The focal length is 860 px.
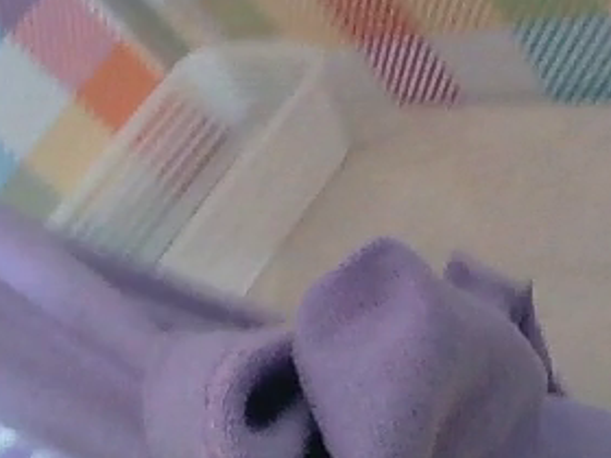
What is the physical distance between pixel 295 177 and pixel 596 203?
0.909ft

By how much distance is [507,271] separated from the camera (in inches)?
23.78

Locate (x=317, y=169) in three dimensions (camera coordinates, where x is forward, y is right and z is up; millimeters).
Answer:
(787, 12, 55)

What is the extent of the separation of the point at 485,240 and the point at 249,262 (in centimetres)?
22.1

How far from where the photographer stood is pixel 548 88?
686mm

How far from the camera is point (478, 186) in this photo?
678 millimetres

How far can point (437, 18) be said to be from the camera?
27.21 inches

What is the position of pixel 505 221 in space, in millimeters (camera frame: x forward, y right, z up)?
(636, 150, 6)

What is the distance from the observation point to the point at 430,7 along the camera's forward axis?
686 mm

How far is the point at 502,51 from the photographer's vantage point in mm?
681

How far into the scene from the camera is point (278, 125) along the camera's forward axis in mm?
720

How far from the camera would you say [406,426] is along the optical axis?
0.076m

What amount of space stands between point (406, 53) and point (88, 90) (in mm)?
356

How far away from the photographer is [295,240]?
78.7cm

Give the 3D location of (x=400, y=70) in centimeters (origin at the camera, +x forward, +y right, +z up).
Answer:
(78.3, 8.8, 14.5)
